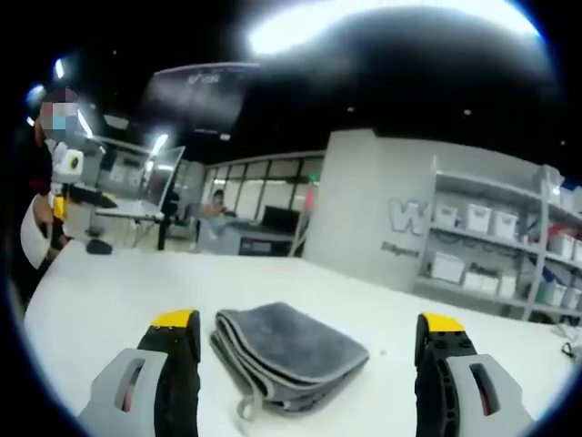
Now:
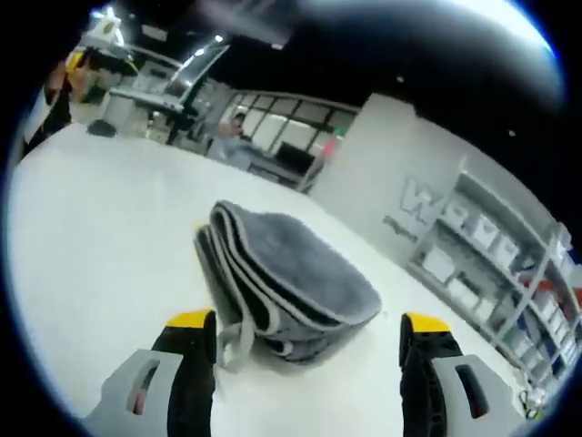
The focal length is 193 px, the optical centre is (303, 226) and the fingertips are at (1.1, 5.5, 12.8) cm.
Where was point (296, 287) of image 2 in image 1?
[284, 365]
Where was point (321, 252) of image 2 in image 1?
[307, 327]
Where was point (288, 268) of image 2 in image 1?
[279, 353]
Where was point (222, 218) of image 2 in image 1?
[223, 324]
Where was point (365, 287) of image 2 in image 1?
[348, 346]
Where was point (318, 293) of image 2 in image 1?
[304, 365]
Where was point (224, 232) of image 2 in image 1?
[228, 335]
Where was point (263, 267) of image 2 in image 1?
[259, 358]
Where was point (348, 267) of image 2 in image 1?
[332, 333]
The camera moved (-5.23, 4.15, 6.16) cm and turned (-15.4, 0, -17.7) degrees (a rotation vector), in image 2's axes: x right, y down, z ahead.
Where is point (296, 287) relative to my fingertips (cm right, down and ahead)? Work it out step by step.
Match in image 1: (284, 365)
Lens distortion: too large to triangulate
Depth ~ 13.6 cm
Right of the camera = (x - centre x) * depth / focal length = (296 - 303) * 13.6 / 193 = -0.5 cm
Down from the camera = (y - centre y) * depth / focal length = (287 - 226) * 13.6 / 193 = 4.3 cm
From the fingertips = (right, down, depth) - fingertips = (-0.5, 4.3, 13.6) - (1.1, 5.5, 12.8) = (-1.6, -1.2, 0.8) cm
Is that point where the fingertips would close? maybe
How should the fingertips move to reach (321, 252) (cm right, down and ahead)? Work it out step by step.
Match in image 1: (307, 327)
Lens distortion: too large to triangulate
Depth ~ 22.1 cm
Right of the camera = (x - centre x) * depth / focal length = (321 - 303) * 22.1 / 193 = 2.1 cm
Down from the camera = (y - centre y) * depth / focal length = (252 - 226) * 22.1 / 193 = 3.0 cm
From the fingertips = (right, down, depth) - fingertips = (2.1, 3.0, 22.1) - (1.1, 5.5, 12.8) = (1.0, -2.5, 9.3) cm
Is that point where the fingertips would close? no
